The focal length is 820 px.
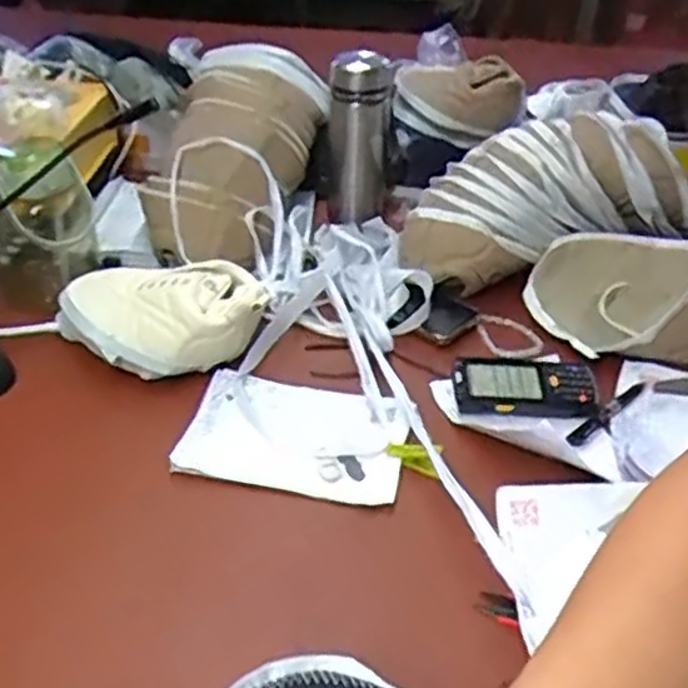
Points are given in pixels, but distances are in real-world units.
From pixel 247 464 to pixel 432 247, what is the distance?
13.85 inches

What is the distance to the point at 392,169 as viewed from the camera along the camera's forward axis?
1.108 m

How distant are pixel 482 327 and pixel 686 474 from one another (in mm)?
495

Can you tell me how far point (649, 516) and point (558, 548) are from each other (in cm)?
27.5

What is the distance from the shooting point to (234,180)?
961 mm

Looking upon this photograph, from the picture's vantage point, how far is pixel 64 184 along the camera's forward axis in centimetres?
90.3

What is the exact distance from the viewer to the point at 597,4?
2345mm

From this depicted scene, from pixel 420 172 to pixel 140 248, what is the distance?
1.314 ft

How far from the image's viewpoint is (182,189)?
95.4cm

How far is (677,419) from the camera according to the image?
81.5cm

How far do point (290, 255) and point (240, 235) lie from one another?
0.068 m

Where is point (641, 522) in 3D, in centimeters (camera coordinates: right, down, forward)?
(15.6, 9.4, 42.9)

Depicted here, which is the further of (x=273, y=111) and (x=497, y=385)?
(x=273, y=111)

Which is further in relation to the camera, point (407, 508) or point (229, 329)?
point (229, 329)

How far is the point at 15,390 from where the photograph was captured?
846 mm

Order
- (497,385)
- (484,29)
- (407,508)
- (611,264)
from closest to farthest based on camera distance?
(407,508) → (497,385) → (611,264) → (484,29)

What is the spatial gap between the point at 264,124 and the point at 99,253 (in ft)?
0.852

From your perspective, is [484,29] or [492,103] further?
[484,29]

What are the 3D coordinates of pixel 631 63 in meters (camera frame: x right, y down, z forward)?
(0.821, -0.803, 2.367)

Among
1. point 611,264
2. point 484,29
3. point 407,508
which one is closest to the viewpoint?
point 407,508

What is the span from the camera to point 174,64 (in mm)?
1218

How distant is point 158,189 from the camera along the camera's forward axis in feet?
3.226

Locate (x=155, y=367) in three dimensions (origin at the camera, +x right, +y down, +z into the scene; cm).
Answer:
(-18.9, 2.3, 82.4)
